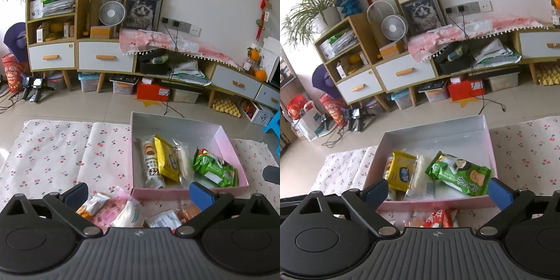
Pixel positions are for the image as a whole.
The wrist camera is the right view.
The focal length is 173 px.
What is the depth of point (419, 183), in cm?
30.5
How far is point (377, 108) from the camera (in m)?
1.30
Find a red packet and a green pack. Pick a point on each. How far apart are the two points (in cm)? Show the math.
Red packet: pixel (438, 219), depth ≈ 23.0 cm
Green pack: pixel (461, 174), depth ≈ 27.4 cm
Gap in the image plane ≈ 6.9 cm
Depth gap = 27.4 − 23.0 = 4.4 cm
Distance = √(gap in the image plane² + depth gap²) = √(6.9² + 4.4²) = 8.2 cm
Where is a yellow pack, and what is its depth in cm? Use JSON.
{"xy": [402, 171], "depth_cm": 32.5}
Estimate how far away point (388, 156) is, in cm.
38.4
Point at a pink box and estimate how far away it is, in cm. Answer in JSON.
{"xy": [489, 146], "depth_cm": 31.6}
